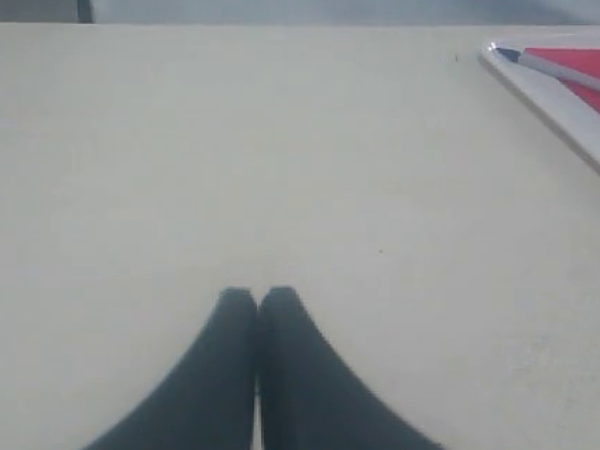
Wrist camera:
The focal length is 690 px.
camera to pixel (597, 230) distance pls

42.9 centimeters.

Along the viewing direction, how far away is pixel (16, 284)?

36.7 centimeters.

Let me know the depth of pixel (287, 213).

42.5 centimeters.

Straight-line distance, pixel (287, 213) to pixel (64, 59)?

27.8 centimeters.

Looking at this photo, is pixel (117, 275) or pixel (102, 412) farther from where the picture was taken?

Pixel (117, 275).

